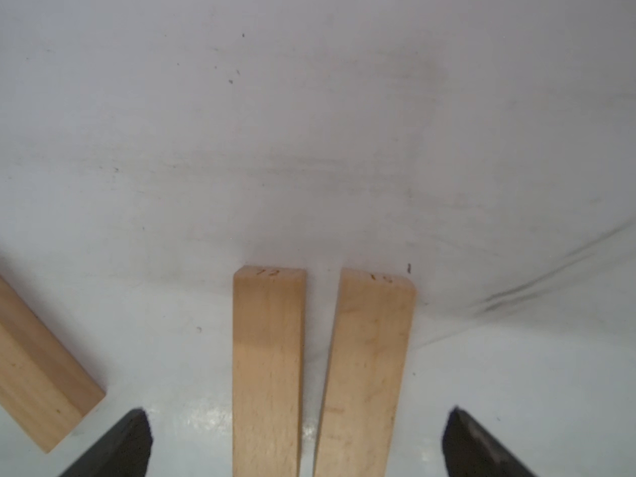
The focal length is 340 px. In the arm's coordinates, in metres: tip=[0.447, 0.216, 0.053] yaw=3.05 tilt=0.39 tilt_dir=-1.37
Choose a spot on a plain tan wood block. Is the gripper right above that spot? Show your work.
Plain tan wood block: at (267, 290)
Spot straight below the gripper: (299, 382)
Error right in the picture ≈ -0.011 m
Error up in the picture ≈ 0.031 m
Picture right, in the arm's axes = (cos(yaw), sin(yaw)) = (cos(3.05), sin(3.05)) = (-0.996, 0.091)
Picture up, in the arm's axes = (-sin(yaw), cos(yaw)) = (-0.091, -0.996)
Move = error right × picture right + error up × picture up = -0.011 × (-0.996, 0.091) + 0.031 × (-0.091, -0.996) = (0.008, -0.032) m
Goal = tip + move = (0.447, 0.216) + (0.008, -0.032) = (0.455, 0.184) m
Length of the move = √(0.008² + (-0.032)²) = 0.033 m
Lined up (within 0.02 m)? 0.033 ≥ 0.02, so no
